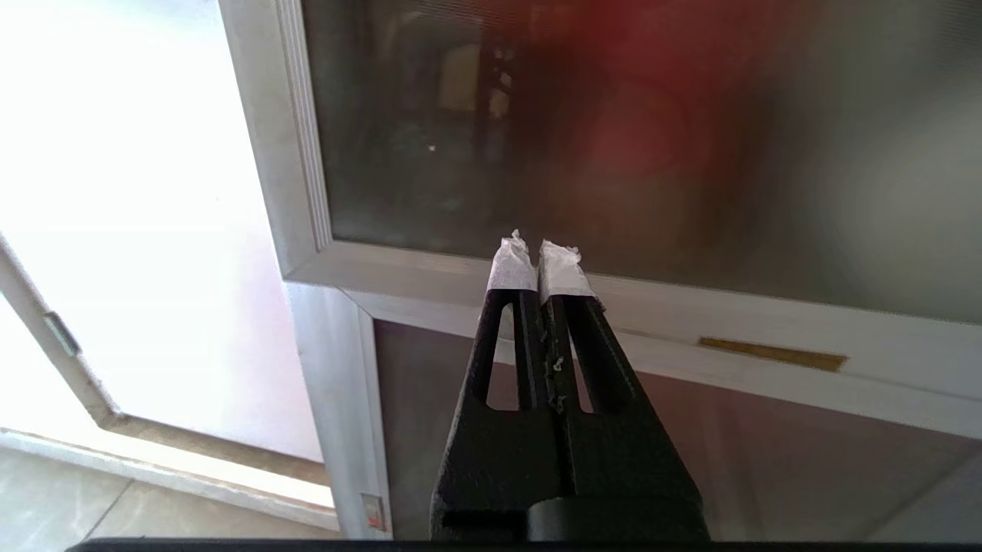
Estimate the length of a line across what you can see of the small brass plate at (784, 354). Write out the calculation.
Physical size ≈ 8.9 cm
Opposite edges: (698, 341), (843, 364)
Size in the image = √((843 − 698)² + (364 − 341)²) = 147 px
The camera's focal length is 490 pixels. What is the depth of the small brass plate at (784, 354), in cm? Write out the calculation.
Distance from the camera = focal length × physical size ÷ size in the image = 490 × 8.9 ÷ 147 = 29.7 cm
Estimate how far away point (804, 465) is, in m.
0.36
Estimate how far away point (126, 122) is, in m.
0.56
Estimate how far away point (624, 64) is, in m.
0.25
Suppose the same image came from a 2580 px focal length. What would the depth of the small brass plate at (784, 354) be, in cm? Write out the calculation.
Distance from the camera = focal length × physical size ÷ size in the image = 2580 × 8.9 ÷ 147 = 156.2 cm
